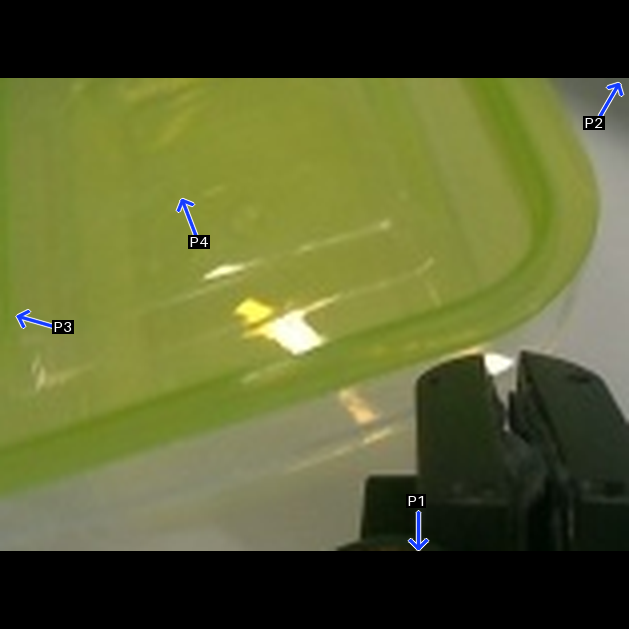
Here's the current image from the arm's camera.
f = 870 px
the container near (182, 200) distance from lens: 19.7 cm
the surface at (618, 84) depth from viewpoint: 18.8 cm
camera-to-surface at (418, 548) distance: 7.0 cm
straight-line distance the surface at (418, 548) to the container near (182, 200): 13.9 cm
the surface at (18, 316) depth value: 18.8 cm
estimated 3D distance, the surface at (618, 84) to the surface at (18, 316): 13.7 cm
